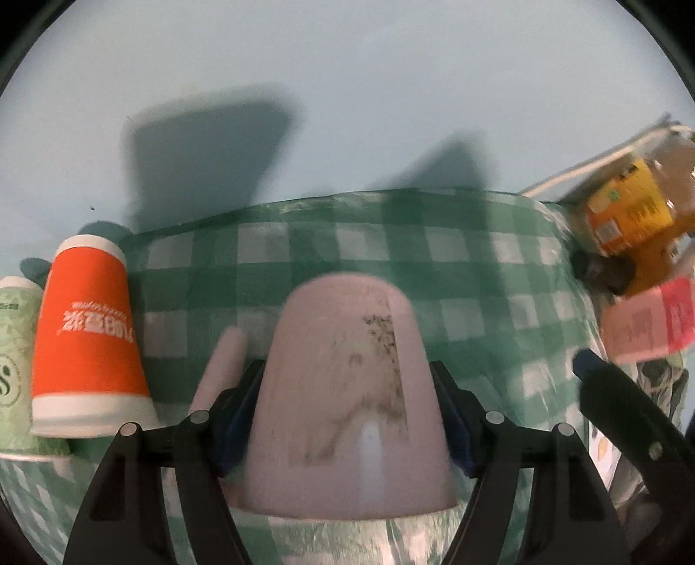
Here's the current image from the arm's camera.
Pixel 398,74 vs pixel 357,140, which is nearer the lens? pixel 398,74
Pixel 429,87 vs pixel 156,227, which is nearer the lens? pixel 429,87
Pixel 336,63 vs pixel 349,235, which is nearer the lens? pixel 336,63
What's the depth of pixel 504,141 in this frame, in cm? 14.8 centimetres
